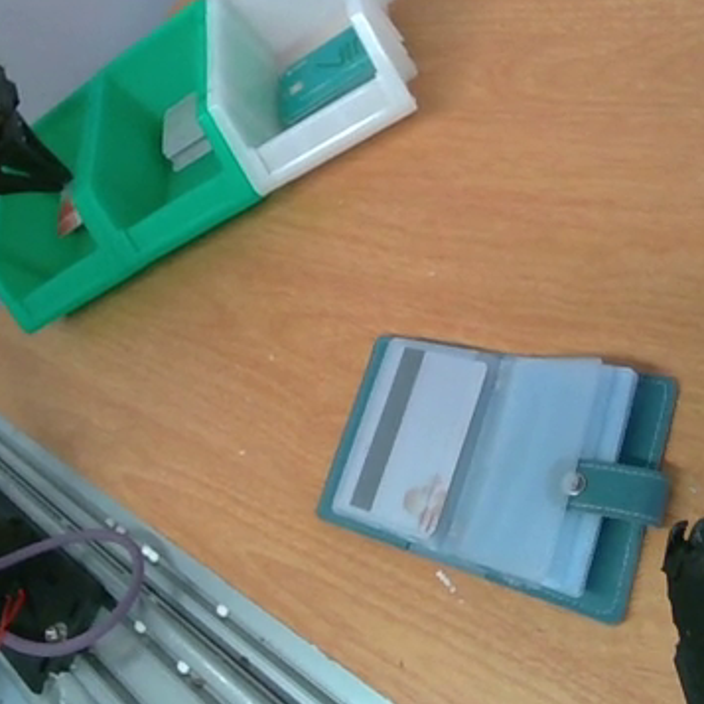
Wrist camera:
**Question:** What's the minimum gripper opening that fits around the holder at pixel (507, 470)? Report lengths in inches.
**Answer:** I'd estimate 3.9 in.

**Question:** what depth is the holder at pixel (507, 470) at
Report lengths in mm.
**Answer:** It's about 337 mm away.

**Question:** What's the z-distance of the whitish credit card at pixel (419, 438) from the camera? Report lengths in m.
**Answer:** It's 0.375 m away.

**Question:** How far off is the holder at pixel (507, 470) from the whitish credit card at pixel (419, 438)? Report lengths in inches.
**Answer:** Looks like 2.0 in.

